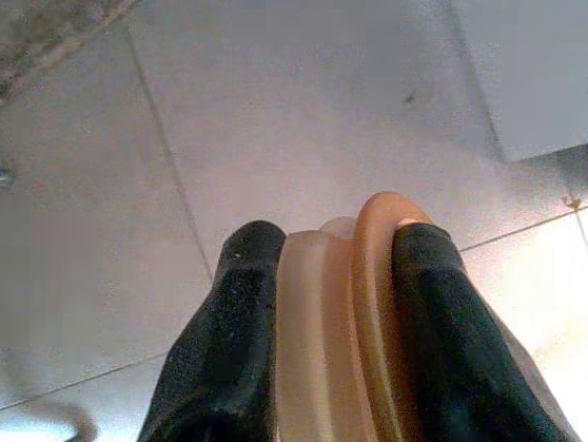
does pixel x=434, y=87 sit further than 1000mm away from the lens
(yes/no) No
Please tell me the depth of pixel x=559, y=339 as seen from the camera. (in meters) Around 0.657m
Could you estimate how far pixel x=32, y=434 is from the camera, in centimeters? Around 67.3cm
